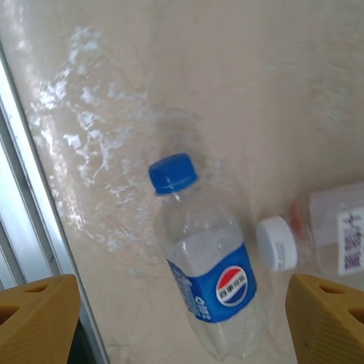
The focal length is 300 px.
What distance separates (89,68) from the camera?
0.200 m

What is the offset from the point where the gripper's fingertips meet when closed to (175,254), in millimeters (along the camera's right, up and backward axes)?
(-5, -16, -106)

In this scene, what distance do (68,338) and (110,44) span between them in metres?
0.176

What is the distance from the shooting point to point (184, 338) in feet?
0.917

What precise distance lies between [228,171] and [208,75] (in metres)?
0.073

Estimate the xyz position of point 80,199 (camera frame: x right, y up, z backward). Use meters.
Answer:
(-0.077, -0.014, -0.227)

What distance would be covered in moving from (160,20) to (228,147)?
0.100m

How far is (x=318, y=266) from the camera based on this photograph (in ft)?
0.891

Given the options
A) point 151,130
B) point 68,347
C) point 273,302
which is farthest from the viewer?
point 273,302

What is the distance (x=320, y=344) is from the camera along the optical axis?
0.074m

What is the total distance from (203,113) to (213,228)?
84 mm

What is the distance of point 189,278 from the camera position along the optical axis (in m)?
0.196

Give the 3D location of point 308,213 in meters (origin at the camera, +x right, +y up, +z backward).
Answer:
(0.102, -0.026, -0.241)

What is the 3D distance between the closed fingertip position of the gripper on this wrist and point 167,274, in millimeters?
168

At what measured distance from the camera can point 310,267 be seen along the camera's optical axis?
0.271 m

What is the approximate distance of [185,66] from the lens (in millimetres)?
207

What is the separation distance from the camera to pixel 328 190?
249mm

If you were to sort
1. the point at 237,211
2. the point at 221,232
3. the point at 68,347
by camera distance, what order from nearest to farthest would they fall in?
the point at 68,347 < the point at 221,232 < the point at 237,211

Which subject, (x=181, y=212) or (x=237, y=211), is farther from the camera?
(x=237, y=211)

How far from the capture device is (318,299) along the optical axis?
7.4 cm

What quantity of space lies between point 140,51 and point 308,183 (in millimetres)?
165

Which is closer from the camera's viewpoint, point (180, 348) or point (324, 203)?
point (324, 203)

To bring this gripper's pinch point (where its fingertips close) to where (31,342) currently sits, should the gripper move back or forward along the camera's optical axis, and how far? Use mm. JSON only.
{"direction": "back", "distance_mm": 27}

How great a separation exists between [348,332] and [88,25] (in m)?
0.209

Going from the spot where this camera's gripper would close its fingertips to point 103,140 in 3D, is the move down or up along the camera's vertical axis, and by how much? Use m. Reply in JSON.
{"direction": "up", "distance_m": 0.063}

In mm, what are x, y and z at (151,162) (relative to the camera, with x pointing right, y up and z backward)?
(-23, 15, -224)

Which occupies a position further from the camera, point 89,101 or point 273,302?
point 273,302
